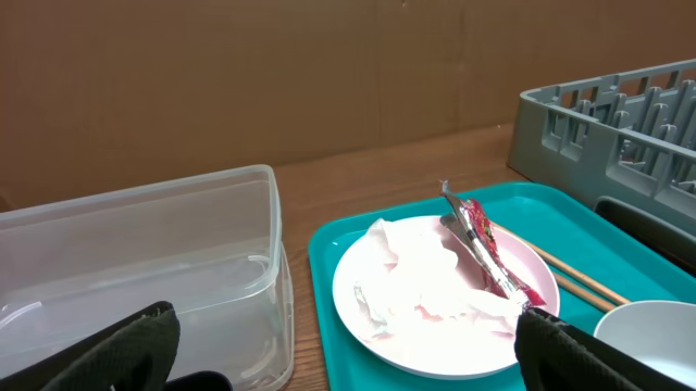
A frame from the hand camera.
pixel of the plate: <436, 325>
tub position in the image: <143, 261>
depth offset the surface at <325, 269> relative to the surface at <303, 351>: 78 mm
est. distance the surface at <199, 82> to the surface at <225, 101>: 46 mm
